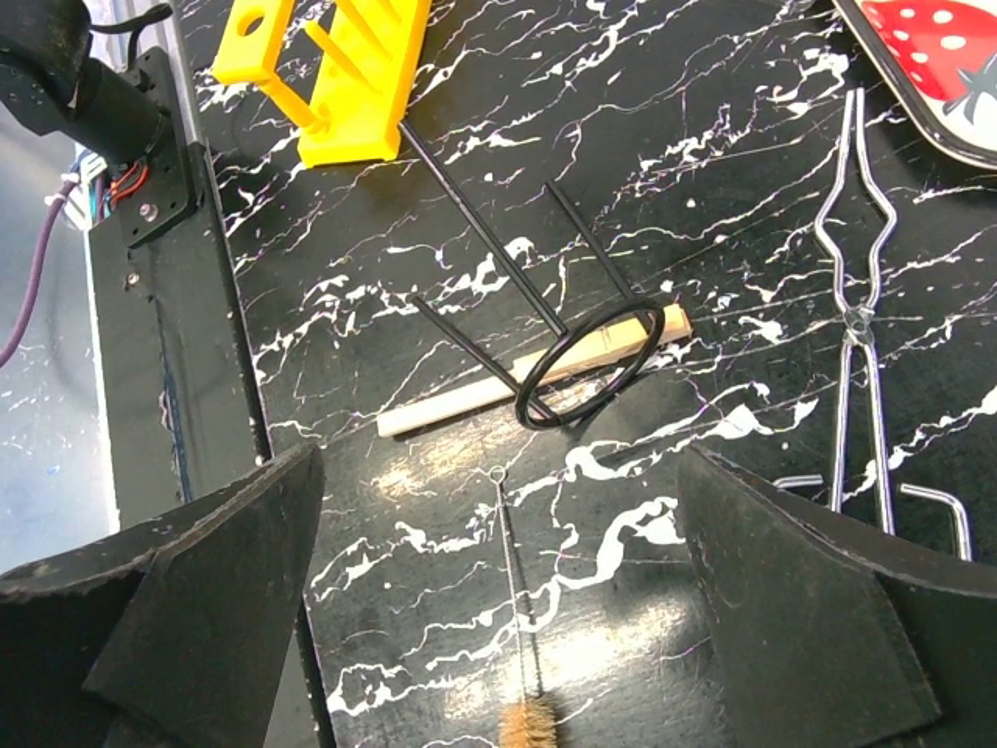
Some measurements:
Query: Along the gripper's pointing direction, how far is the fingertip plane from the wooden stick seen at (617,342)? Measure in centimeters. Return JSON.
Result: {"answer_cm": 12.8}
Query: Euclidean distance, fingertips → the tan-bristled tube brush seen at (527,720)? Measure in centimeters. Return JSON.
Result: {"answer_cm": 18.1}
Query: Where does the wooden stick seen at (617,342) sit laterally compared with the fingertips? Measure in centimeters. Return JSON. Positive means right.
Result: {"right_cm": 5.8}
